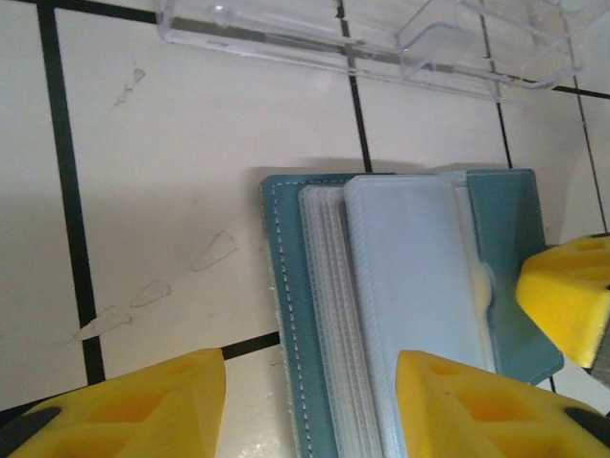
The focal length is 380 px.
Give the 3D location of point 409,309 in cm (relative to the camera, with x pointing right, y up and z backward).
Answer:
(3.5, -2.7, -12.7)

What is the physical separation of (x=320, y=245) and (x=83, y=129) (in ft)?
0.24

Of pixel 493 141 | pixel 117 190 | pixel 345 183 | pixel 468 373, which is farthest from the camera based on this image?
pixel 493 141

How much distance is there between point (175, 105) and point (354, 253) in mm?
70

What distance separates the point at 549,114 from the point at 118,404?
26.5 centimetres

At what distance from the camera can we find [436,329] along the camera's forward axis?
0.13m

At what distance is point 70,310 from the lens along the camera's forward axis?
0.09 m

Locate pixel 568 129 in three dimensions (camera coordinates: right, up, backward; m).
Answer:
(0.168, 0.064, -0.240)

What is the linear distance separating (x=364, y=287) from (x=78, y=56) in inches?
4.07

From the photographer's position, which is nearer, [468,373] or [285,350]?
[468,373]

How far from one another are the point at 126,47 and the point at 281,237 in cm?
7.0

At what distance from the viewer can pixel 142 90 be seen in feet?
0.35

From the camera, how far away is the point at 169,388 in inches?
2.80

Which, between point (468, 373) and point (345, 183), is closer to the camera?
point (468, 373)

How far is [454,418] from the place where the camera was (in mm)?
61

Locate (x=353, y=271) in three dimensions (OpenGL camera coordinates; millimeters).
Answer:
(16, -14, -122)

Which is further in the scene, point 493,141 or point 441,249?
point 493,141

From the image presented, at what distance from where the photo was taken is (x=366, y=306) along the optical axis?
0.394 ft

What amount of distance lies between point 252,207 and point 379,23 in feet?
0.34

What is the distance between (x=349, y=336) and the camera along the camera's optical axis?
4.75 inches

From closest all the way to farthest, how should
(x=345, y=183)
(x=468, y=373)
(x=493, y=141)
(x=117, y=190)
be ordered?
(x=468, y=373) → (x=117, y=190) → (x=345, y=183) → (x=493, y=141)

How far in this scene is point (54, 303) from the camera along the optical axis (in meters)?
0.09

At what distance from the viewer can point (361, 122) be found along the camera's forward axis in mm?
148
